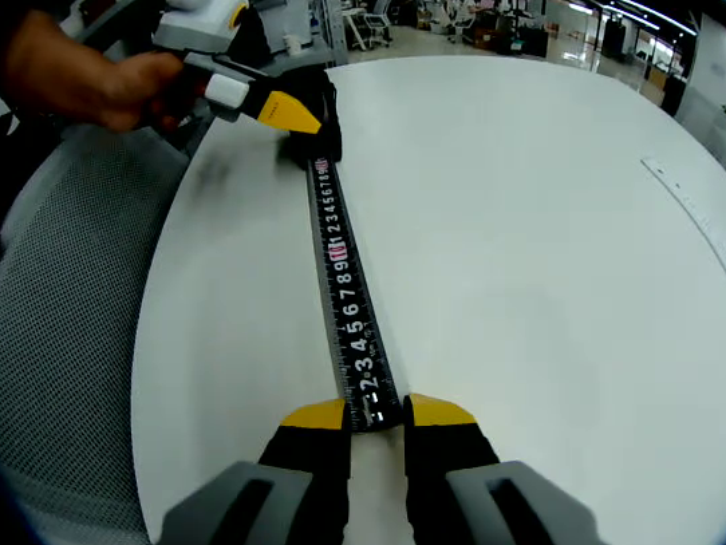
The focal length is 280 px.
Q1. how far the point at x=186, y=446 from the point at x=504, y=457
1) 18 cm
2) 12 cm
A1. 1) 18 cm

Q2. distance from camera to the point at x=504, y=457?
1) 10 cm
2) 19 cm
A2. 1) 10 cm

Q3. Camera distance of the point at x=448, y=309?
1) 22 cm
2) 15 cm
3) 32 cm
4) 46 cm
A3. 2) 15 cm

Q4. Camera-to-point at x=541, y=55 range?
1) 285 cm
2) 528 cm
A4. 1) 285 cm

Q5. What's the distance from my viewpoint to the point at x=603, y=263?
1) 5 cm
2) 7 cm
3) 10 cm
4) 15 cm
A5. 4) 15 cm

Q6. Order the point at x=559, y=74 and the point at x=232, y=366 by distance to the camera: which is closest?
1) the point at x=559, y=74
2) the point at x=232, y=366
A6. 2) the point at x=232, y=366

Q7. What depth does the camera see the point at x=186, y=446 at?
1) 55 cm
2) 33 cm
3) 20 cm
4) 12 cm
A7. 4) 12 cm

